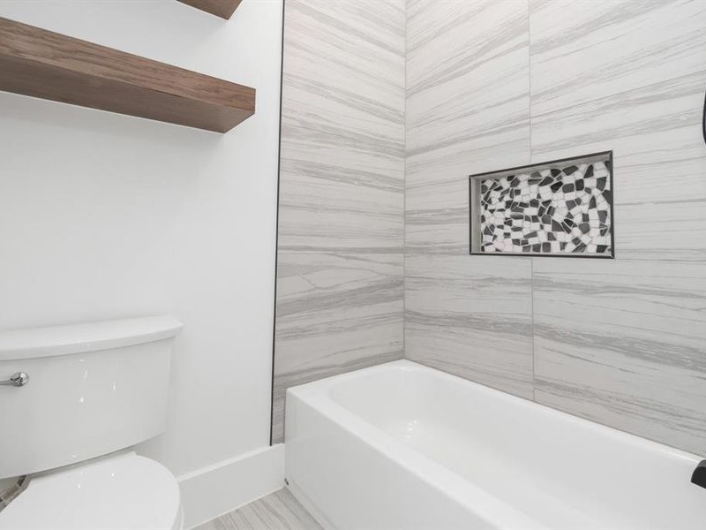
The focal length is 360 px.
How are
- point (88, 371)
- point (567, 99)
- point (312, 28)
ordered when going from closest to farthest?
point (88, 371), point (567, 99), point (312, 28)

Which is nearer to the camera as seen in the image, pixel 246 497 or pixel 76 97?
pixel 76 97

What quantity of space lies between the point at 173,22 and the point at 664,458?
7.59ft

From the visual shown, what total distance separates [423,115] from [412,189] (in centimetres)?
41

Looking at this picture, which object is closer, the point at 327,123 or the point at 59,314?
the point at 59,314

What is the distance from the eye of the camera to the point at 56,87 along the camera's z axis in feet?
3.63

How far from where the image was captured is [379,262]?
2.05 metres

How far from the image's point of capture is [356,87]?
1.94 m

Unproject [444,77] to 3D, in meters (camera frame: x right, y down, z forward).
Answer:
(0.49, -1.00, 1.91)

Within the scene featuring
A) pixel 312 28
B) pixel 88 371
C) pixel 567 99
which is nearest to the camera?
pixel 88 371

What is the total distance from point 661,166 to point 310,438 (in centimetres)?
166

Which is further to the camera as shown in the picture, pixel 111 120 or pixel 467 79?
pixel 467 79

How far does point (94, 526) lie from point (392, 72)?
7.46ft

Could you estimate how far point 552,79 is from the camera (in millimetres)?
1470

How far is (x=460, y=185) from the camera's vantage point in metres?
1.85

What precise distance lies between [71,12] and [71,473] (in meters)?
1.44

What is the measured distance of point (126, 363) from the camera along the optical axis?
3.85 feet

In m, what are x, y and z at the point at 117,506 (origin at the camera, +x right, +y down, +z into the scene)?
(-0.59, 0.61, 0.93)

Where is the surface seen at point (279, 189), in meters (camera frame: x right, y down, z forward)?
(-0.34, -0.35, 1.69)

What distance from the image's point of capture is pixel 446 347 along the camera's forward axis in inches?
75.8

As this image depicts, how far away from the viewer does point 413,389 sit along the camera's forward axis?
1.99 meters

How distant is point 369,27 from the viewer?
1985mm

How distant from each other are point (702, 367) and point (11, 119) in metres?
2.30
